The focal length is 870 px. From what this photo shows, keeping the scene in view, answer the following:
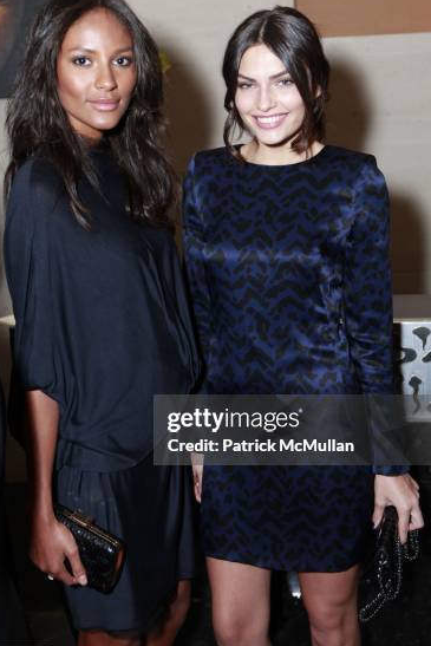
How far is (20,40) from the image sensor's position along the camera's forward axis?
3.46 meters

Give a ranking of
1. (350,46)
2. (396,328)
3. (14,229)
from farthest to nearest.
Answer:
(350,46)
(396,328)
(14,229)

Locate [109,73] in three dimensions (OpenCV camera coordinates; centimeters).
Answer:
(-20, -48, 166)

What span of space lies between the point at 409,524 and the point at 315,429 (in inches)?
11.2

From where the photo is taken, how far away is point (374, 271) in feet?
5.58

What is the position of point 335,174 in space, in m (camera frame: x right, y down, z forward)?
(0.24, -0.29, 1.72)

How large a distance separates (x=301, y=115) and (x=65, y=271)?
1.83 feet

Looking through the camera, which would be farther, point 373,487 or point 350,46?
point 350,46

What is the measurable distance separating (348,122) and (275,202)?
197 centimetres

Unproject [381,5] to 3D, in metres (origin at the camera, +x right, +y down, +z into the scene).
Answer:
(0.67, -1.27, 3.48)

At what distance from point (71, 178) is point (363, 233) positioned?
568mm

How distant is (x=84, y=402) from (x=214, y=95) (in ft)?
7.27

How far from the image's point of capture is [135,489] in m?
1.71

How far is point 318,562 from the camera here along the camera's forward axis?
181 cm

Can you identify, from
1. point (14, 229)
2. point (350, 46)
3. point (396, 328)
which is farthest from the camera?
point (350, 46)

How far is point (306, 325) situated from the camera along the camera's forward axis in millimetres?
1738

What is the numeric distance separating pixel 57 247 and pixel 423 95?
93.8 inches

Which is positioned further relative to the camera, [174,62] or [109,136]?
[174,62]

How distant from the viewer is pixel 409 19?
11.4ft

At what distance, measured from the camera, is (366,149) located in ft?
11.9

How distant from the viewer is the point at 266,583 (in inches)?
73.6

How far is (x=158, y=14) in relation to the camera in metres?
3.48

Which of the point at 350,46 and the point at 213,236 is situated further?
the point at 350,46
